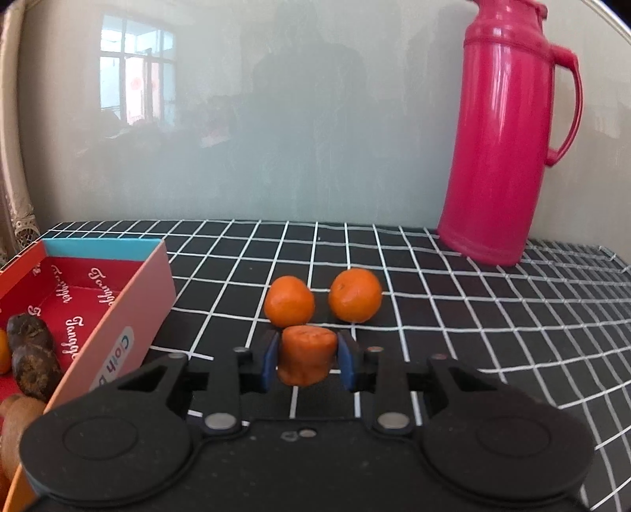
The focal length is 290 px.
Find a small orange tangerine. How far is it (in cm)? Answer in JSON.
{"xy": [289, 302], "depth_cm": 20.6}
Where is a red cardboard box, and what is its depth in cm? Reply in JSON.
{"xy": [133, 291], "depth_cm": 17.0}
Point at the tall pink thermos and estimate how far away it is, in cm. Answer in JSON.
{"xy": [508, 130], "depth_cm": 25.0}
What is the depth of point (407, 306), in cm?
25.2
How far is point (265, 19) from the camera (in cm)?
28.9
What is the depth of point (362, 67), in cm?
32.2
